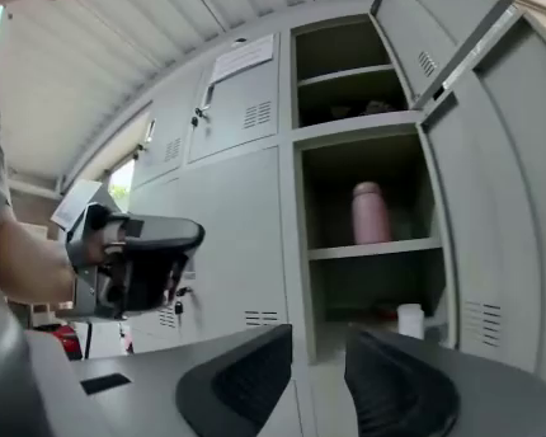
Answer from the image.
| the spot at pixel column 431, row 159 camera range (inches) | 10 |
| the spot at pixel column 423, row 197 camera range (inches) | 15 |
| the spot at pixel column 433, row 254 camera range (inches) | 14 |
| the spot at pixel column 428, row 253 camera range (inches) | 16 |
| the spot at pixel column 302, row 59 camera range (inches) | 22 |
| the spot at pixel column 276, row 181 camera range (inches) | 14 |
